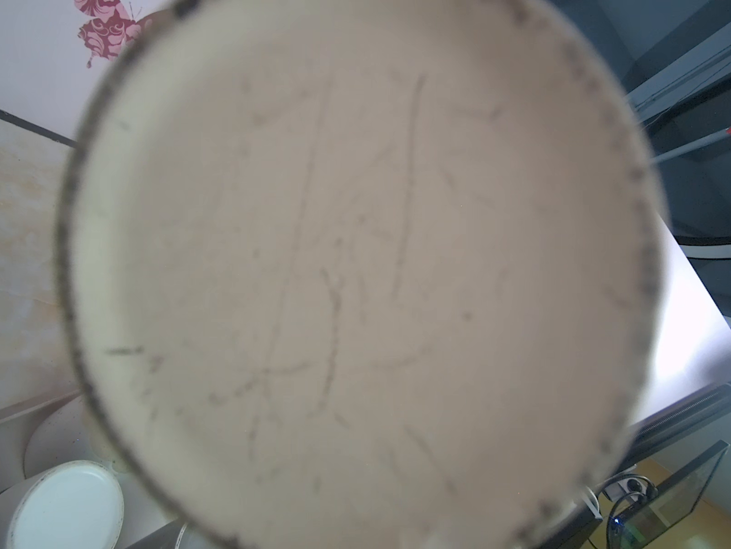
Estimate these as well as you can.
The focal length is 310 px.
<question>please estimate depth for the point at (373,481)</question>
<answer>Roughly 2.7 inches from the viewpoint.</answer>
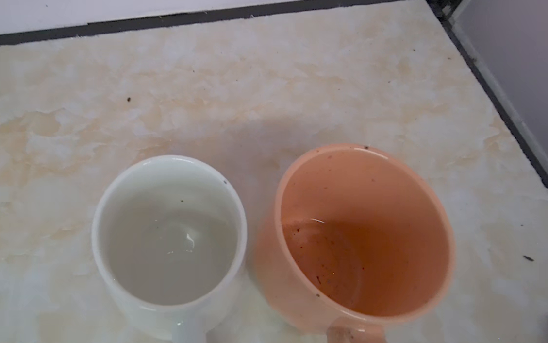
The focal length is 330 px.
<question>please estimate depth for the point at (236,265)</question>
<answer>Roughly 6.3 inches from the viewpoint.</answer>
